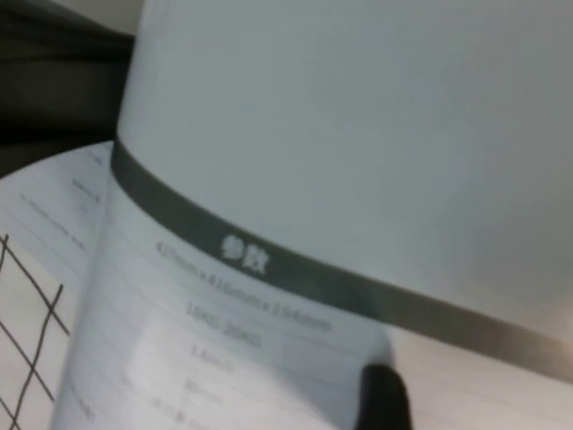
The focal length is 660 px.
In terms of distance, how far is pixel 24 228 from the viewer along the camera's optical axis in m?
0.292

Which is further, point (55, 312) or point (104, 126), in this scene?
point (55, 312)

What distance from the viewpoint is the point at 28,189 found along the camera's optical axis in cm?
28.4

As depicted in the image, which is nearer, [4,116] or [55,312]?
[4,116]

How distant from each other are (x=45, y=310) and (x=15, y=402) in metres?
0.067

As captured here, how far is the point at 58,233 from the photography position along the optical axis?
27.4 cm

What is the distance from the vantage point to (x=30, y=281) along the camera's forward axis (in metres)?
0.323

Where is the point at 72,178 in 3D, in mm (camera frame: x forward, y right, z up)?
(260, -83, 14)

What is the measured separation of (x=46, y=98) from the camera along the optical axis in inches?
8.41

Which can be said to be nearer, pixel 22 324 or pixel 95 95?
pixel 95 95

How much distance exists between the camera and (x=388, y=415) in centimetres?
9.5

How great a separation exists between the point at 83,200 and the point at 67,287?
1.68 inches

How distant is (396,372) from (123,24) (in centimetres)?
16.5

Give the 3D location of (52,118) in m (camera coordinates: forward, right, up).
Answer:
(0.218, -0.076, 0.031)

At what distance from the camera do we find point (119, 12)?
229mm

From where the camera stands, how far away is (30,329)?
0.329m

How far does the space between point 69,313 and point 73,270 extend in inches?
1.59
